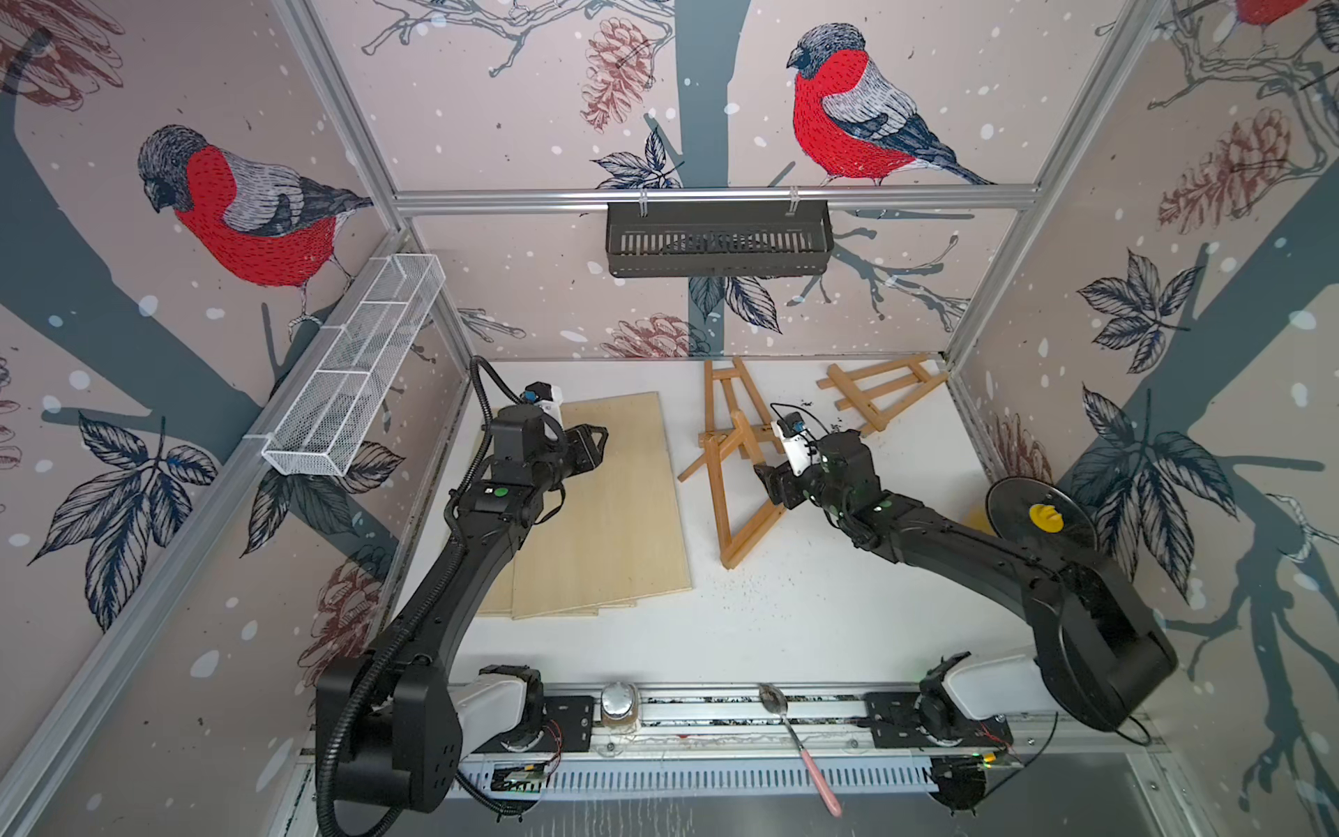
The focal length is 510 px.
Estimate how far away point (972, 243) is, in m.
1.04
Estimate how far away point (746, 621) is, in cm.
84.8
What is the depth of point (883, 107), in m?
0.86
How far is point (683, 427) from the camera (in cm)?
107.6
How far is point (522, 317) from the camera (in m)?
1.19
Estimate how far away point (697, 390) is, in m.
1.15
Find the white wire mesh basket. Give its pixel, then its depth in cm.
(323, 425), 72.0 cm
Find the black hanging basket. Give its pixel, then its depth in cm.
(670, 240), 107.7 cm
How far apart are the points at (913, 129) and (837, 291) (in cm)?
34.6
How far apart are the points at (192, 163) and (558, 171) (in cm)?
49.5
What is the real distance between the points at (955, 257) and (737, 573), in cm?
78.7
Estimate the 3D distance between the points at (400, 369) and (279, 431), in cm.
18.7
